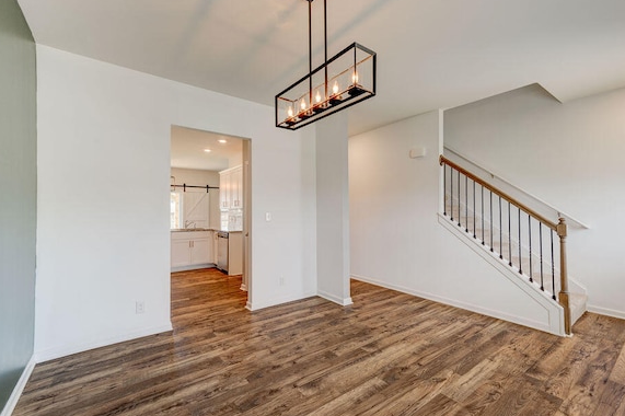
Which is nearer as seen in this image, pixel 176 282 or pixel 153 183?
pixel 153 183

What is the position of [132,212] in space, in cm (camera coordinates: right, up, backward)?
(-179, -5, -294)

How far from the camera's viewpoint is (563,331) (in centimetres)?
289

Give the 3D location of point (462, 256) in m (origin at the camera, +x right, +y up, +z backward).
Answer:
(1.99, -0.65, -3.80)

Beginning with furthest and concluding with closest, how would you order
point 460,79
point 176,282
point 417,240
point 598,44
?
point 176,282, point 417,240, point 460,79, point 598,44

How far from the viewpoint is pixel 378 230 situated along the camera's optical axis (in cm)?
497

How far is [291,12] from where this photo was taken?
83.1 inches

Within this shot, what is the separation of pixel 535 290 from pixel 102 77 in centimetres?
495

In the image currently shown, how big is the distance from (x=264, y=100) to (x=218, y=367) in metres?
3.00

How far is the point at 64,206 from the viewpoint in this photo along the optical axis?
262 centimetres

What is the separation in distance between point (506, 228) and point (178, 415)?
4638mm

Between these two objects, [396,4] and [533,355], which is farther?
[533,355]

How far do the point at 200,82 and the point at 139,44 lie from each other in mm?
758

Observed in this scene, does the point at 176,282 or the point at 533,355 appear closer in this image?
the point at 533,355

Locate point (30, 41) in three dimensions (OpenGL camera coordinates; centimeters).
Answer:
(-226, 134, -237)

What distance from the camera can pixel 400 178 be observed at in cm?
462

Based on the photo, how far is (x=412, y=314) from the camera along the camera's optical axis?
11.6 feet

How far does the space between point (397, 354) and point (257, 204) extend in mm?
2364

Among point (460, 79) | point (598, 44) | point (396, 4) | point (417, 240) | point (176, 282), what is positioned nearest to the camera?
point (396, 4)

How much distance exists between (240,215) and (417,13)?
5.13 meters

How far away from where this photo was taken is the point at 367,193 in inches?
204

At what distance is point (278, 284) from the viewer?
3.99 m

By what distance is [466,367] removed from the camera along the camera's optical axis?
7.65ft
